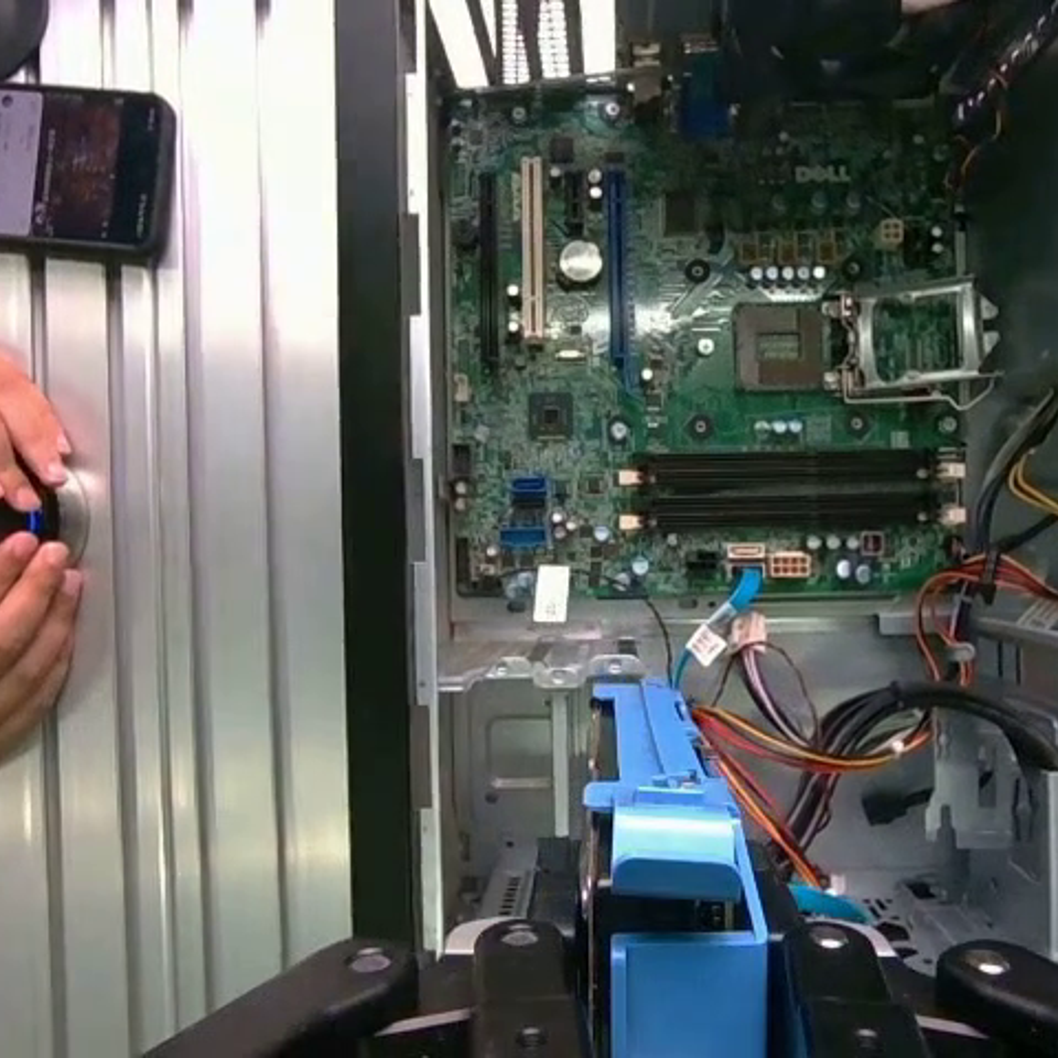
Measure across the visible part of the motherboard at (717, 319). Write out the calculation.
Actual size: about 23.3 cm
Edge pixels: (717, 104), (717, 589)
Size in pixels = 589 - 104 = 485 px
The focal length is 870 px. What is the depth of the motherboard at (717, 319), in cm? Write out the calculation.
Distance = focal length * actual size / size in pixels = 870 * 23.3 / 485 = 41.8 cm
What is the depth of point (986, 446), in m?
0.43
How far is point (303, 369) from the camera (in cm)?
43.9
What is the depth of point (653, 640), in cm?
42.5
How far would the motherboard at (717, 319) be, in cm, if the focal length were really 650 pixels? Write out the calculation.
Distance = focal length * actual size / size in pixels = 650 * 23.3 / 485 = 31.2 cm
